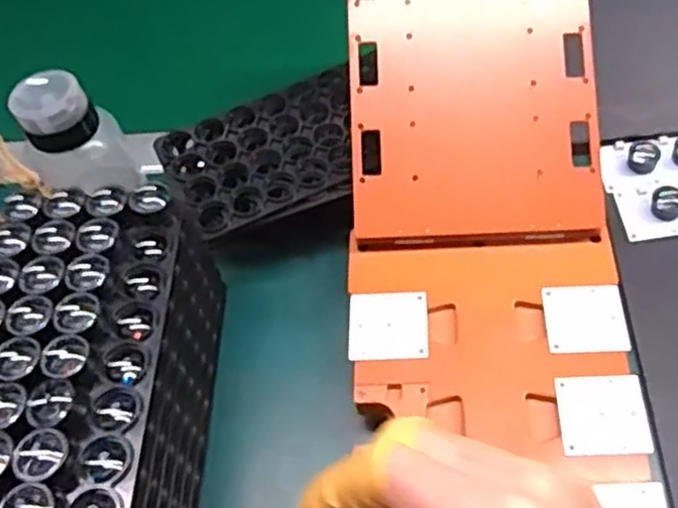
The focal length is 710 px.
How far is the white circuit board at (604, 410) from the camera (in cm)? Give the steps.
Edge pixels: (558, 415), (647, 415)
True size ≈ 5.0 cm
Apparent size = 647 − 558 = 89 px
Distance = focal length × true size ÷ apparent size = 710 × 5.0 ÷ 89 = 39.9 cm
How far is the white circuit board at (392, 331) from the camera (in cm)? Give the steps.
Edge pixels: (348, 326), (428, 326)
True size ≈ 4.9 cm
Apparent size = 428 − 348 = 80 px
Distance = focal length × true size ÷ apparent size = 710 × 4.9 ÷ 80 = 43.5 cm
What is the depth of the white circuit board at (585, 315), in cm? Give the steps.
Edge pixels: (544, 320), (626, 320)
True size ≈ 5.0 cm
Apparent size = 626 − 544 = 82 px
Distance = focal length × true size ÷ apparent size = 710 × 5.0 ÷ 82 = 43.3 cm
